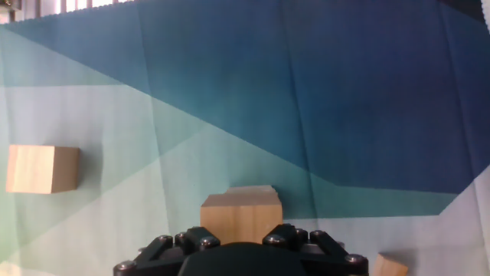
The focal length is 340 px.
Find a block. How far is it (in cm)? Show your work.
Pixel: (43, 165)
Edge pixels: (41, 193), (44, 146)
Span in pixels = √((44 − 41)² + (193 − 146)²) = 47 px
Physical span ≈ 5.9 cm
Distance = focal length × physical span ÷ span in pixels = 340 × 5.9 ÷ 47 = 42.7 cm
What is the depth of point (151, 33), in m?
0.505
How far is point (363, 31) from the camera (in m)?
0.491
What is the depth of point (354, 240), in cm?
47.0
